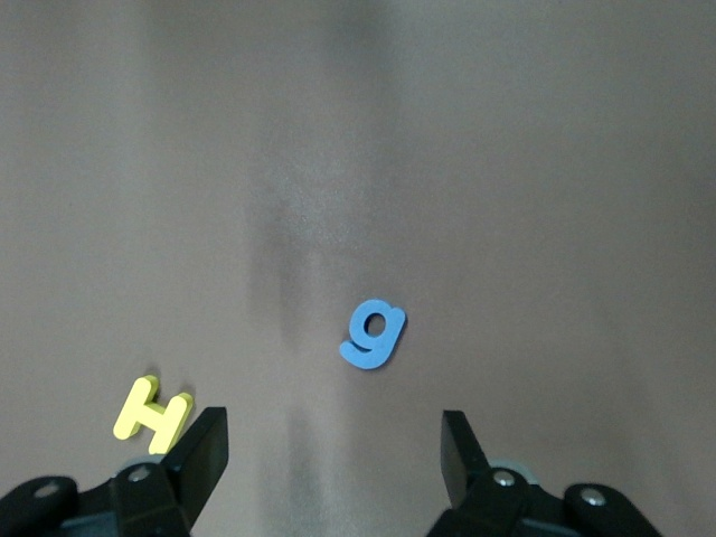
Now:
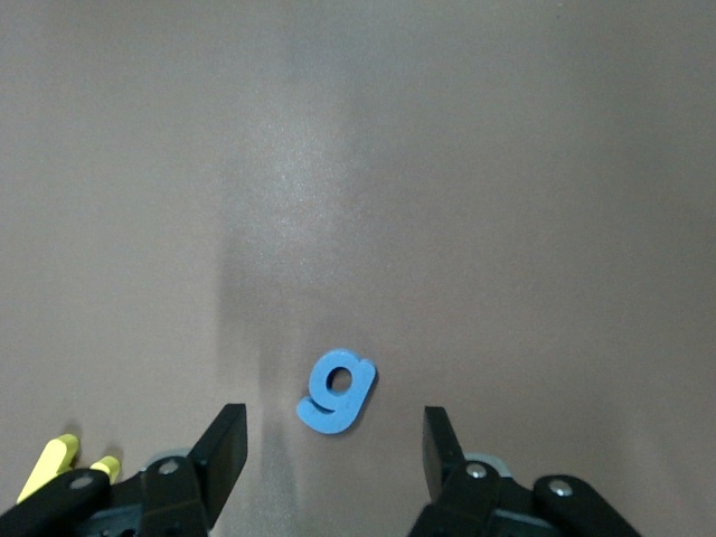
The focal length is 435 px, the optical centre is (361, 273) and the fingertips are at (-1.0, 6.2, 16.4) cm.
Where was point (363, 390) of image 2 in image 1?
[395, 332]
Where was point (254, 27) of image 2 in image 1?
[292, 24]
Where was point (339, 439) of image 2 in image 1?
[375, 373]
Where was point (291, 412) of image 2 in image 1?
[334, 352]
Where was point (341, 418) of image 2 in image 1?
[377, 356]
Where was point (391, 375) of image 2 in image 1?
[418, 320]
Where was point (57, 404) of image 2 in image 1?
[138, 351]
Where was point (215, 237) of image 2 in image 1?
[265, 208]
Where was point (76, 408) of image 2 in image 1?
[154, 354]
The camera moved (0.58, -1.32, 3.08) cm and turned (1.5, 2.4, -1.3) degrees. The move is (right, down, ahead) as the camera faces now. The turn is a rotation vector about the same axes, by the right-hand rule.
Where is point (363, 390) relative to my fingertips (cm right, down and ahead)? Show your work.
Match in image 1: (395, 332)
Lens distortion: small
Without the rotation = (395, 332) rotated by (-1.5, -2.4, 1.3) degrees = (375, 344)
Parallax in y = 344 - 390 = -46 px
Pixels from centre = 344 - 273 = 71 px
Depth = (focal length * move down - pixels from centre * move ahead) / parallax = (435 * (-1.32) - 71 * 3.08) / (-46) = (-574.2 - 218.68) / (-46) = -792.88 / (-46) = 17.2 cm
Right of the camera = (x - centre x) * depth / focal length = (363 - 361) * 17.2 / 435 = 0.1 cm
Down from the camera = (y - centre y) * depth / focal length = (390 - 273) * 17.2 / 435 = 4.6 cm
Offset = (right, down, depth) - fingertips = (0.1, 4.6, 17.2) - (-1.0, 6.2, 16.4) = (1.1, -1.6, 0.8) cm
Would closing now pinch that exact spot? maybe
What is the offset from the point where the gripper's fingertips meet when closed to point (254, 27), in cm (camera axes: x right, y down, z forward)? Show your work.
Match in image 1: (292, 24)
Lens distortion: small
Without the rotation = (292, 24) rotated by (-1.5, -2.4, 1.3) degrees = (280, 35)
Parallax in x = 280 - 254 = 26 px
Pixels from centre = 280 - 361 = -81 px
Depth = (focal length * move right - pixels from centre * move ahead) / parallax = (435 * 0.58 - (-81) * 3.08) / 26 = (252.3 - (-249.48)) / 26 = 501.78 / 26 = 19.3 cm
Right of the camera = (x - centre x) * depth / focal length = (254 - 361) * 19.3 / 435 = -4.7 cm
Down from the camera = (y - centre y) * depth / focal length = (27 - 273) * 19.3 / 435 = -10.9 cm
Offset = (right, down, depth) - fingertips = (-4.7, -10.9, 19.3) - (-1.0, 6.2, 16.4) = (-3.7, -17.1, 2.9) cm
Would closing now pinch that exact spot? no
